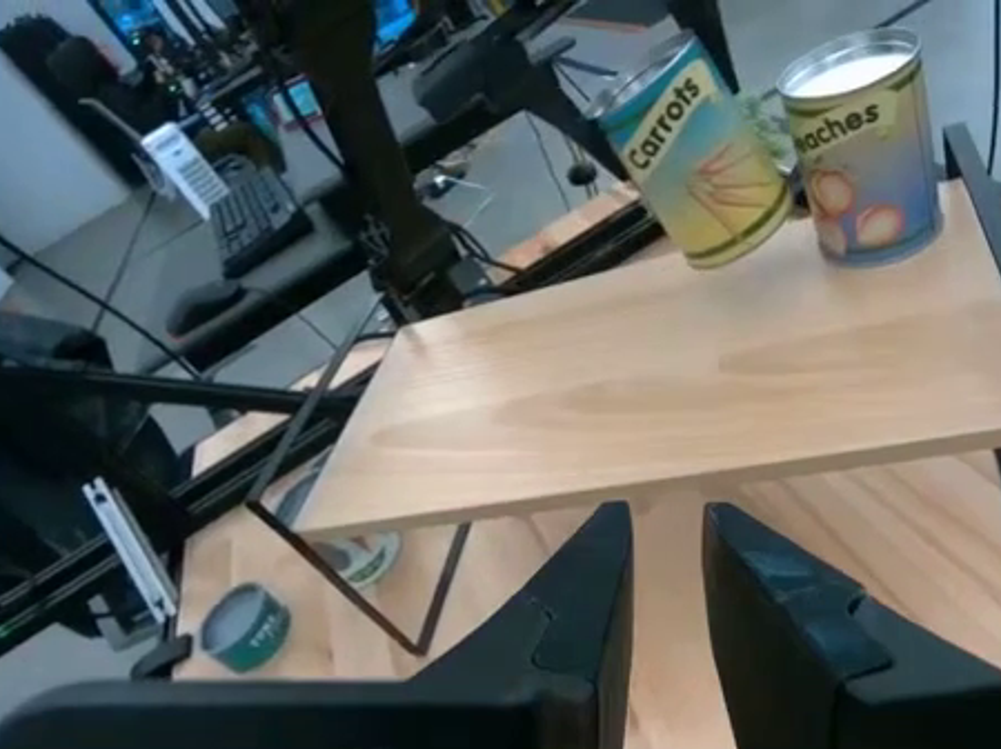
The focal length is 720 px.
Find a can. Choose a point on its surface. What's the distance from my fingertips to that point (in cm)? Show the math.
Where the fingertips would meet: at (676, 527), depth ≈ 10.9 cm
Can: at (850, 87), depth ≈ 32.5 cm
Ahead = object depth - fingertip depth = 32.5 - 10.9 = 21.6 cm
Right of the fingertips ≈ 10.0 cm
Down from the fingertips ≈ -16.2 cm
Total distance = √(ahead² + right² + down²) = √(21.6² + 10.0² + (-16.2)²) = 28.8 cm
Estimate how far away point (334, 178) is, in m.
1.005
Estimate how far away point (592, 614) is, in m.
0.070
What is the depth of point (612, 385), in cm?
40.4
